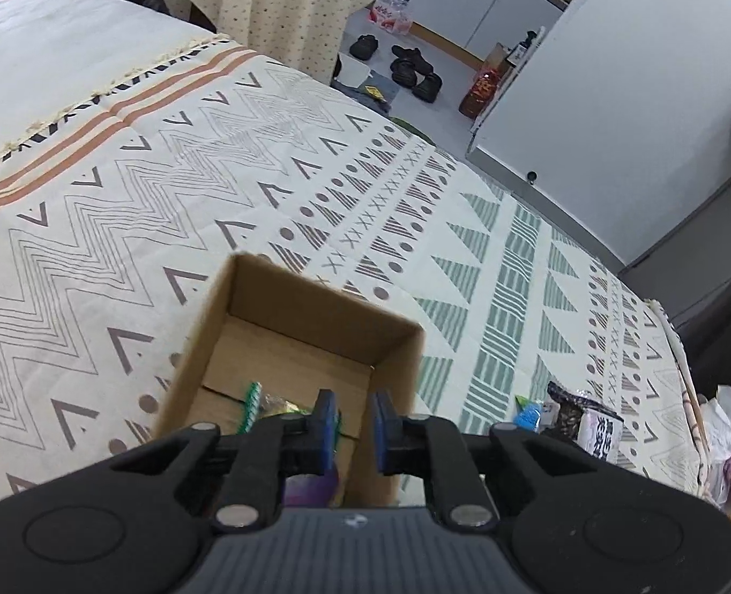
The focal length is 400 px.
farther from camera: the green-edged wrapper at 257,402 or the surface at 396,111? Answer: the surface at 396,111
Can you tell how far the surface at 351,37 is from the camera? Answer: about 180.9 cm
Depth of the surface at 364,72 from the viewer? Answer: about 162.2 cm
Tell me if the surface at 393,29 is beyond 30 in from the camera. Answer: yep
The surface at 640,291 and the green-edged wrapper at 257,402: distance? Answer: about 171.3 cm
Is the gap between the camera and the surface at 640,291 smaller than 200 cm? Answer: yep
